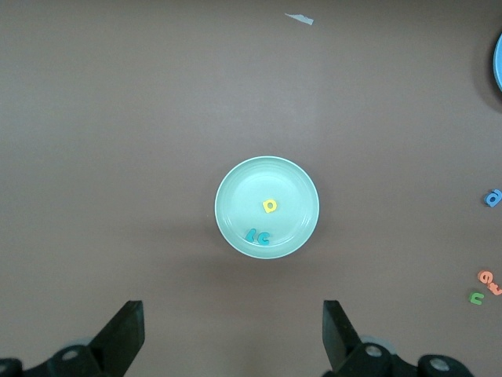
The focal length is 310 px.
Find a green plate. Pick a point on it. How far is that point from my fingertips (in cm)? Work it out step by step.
Where the fingertips would meet: pixel (234, 307), depth: about 16.4 cm
Green plate: pixel (263, 178), depth: about 58.7 cm
Forward = object depth - fingertip depth = 58.7 - 16.4 = 42.3 cm
Right of the fingertips: about 3.1 cm
Down from the fingertips: about -8.8 cm
Total distance = sqrt(forward^2 + right^2 + down^2) = sqrt(42.3^2 + 3.1^2 + (-8.8)^2) = 43.3 cm
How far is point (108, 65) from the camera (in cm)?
57.0
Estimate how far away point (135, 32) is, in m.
0.564
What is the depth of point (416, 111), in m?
0.579
